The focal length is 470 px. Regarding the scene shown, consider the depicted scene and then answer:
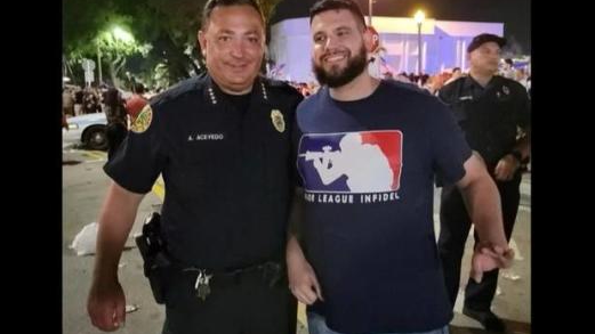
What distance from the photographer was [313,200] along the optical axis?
177 centimetres

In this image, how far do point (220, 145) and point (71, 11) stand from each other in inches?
66.8

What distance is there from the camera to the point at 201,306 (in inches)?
70.6

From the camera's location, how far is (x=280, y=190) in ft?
5.92

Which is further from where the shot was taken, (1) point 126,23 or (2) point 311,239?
(1) point 126,23

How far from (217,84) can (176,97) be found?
0.53ft

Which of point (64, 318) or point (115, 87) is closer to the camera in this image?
point (64, 318)

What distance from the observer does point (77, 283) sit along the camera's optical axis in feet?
12.1

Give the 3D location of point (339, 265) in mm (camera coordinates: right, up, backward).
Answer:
(156, -360, -1775)

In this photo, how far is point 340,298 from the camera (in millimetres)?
1770

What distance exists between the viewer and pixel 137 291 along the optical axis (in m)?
3.57

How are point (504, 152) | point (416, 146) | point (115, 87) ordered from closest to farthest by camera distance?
point (416, 146) < point (504, 152) < point (115, 87)

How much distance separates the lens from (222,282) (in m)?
1.79

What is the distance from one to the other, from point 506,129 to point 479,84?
34cm

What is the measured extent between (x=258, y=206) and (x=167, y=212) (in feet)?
1.15

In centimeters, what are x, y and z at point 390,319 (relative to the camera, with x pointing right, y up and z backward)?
(33, -54, -174)

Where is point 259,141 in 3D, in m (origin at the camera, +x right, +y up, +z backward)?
(-0.14, 0.10, -1.78)

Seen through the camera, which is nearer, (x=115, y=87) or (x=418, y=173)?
(x=418, y=173)

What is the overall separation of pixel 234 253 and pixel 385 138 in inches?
27.7

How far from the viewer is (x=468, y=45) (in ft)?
10.2

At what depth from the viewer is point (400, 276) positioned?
177 centimetres

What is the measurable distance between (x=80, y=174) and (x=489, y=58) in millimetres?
7195

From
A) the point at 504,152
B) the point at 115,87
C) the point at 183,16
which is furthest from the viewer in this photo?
the point at 115,87
